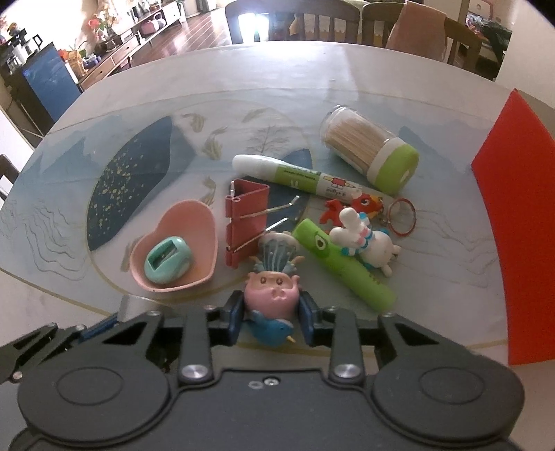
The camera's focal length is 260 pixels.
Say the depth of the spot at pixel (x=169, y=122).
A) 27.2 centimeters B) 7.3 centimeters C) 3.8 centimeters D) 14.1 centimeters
A

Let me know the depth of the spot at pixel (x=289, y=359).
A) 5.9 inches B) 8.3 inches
A

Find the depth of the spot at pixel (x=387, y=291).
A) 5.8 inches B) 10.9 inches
A

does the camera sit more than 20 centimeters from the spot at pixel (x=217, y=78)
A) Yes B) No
A

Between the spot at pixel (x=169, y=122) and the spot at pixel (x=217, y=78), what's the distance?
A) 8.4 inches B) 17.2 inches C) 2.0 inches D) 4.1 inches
D

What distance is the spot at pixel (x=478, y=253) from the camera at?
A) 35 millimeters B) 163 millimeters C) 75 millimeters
B

